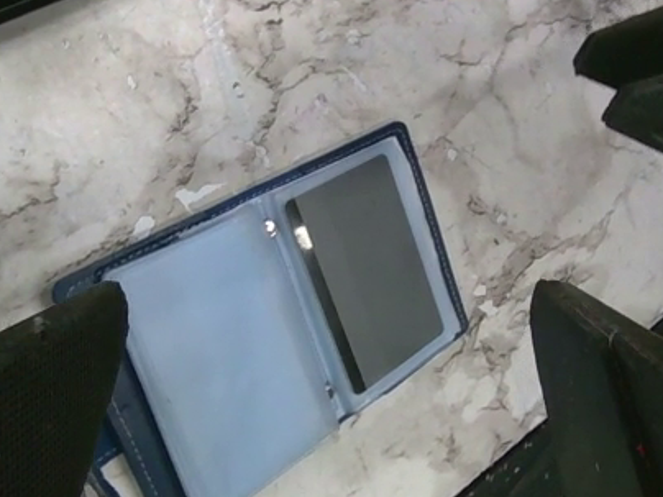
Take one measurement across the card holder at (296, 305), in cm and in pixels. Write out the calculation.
Physical size ≈ 9.8 cm
Opposite edges: (219, 206), (331, 432)
Size in pixels = √((331 − 219)² + (432 − 206)²) = 252 px
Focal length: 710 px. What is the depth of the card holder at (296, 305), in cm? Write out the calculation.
Depth = focal length × physical size ÷ size in pixels = 710 × 9.8 ÷ 252 = 27.6 cm
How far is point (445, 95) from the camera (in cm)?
33.3
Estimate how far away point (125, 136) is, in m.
0.240
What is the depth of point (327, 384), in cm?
27.8
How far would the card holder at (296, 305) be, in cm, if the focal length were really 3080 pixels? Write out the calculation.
Depth = focal length × physical size ÷ size in pixels = 3080 × 9.8 ÷ 252 = 119.8 cm
